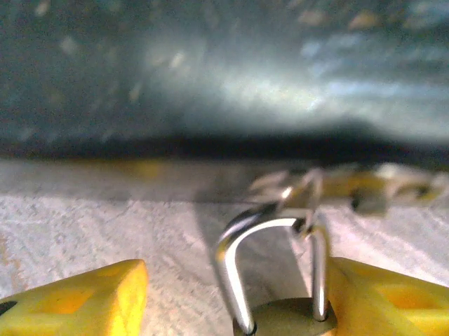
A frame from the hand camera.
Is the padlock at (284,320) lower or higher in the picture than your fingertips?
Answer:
Lower
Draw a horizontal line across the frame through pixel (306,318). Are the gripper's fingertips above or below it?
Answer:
Above
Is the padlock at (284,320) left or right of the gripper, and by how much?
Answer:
Right 15 millimetres
